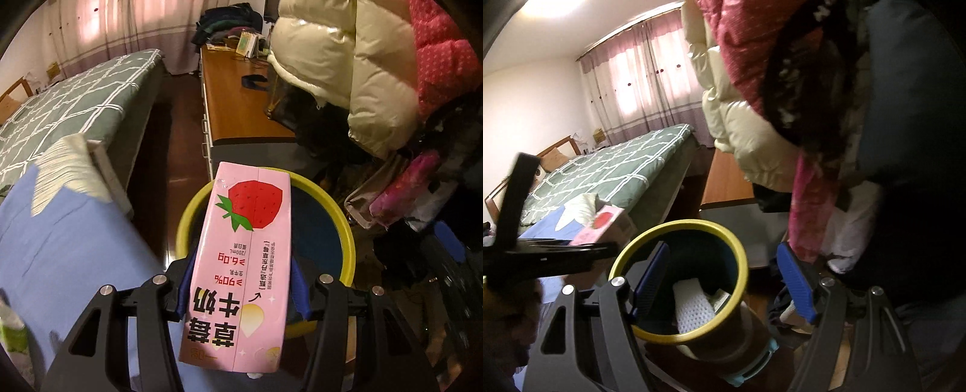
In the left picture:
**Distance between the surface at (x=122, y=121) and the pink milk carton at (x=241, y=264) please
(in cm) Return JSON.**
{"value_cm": 92.2}

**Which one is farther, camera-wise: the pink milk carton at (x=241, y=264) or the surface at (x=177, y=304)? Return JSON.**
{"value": "pink milk carton at (x=241, y=264)"}

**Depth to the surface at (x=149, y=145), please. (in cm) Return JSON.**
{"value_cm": 141.8}

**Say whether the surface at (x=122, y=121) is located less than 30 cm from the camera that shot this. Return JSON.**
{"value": false}

